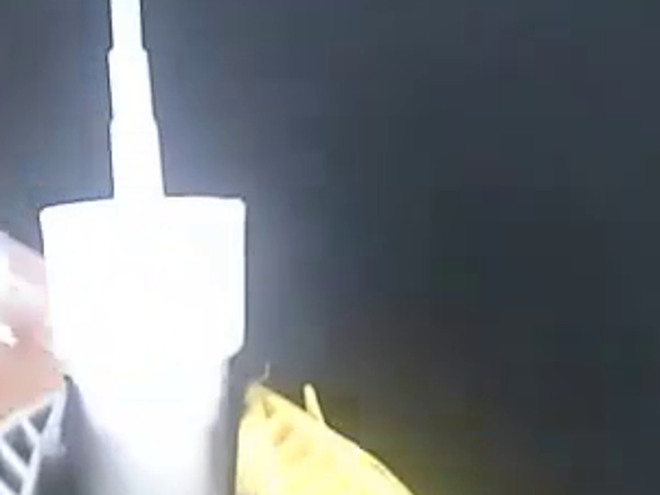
What's the camera's distance to pixel [292, 281] in cm?
Answer: 35.9 cm
Guess how far pixel [400, 366] is from the lens. In cm, please.
Answer: 33.7 cm
How far away does pixel [494, 165] sit from the point where this was shot in cm?
Answer: 37.6 cm
How far into the scene is pixel [365, 266], counting from the camera in cm?
Answer: 35.9 cm
I'd like the distance from the camera to pixel [205, 60]. In cm, please.
Answer: 41.6 cm
Tell me the distance from the viewpoint to pixel [395, 358]. In cm, please.
Answer: 34.0 cm
